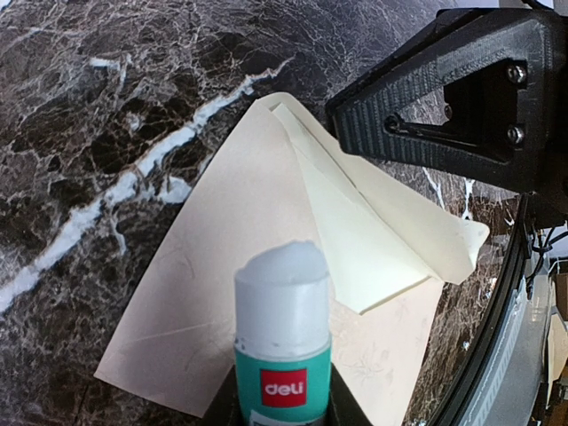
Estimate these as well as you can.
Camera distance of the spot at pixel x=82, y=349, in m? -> 0.070 m
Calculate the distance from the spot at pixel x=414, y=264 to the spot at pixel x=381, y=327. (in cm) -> 4.0 cm
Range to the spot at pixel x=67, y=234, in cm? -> 7.4 cm
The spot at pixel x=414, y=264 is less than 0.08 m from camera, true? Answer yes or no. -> no
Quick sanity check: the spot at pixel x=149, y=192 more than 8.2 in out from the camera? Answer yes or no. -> no
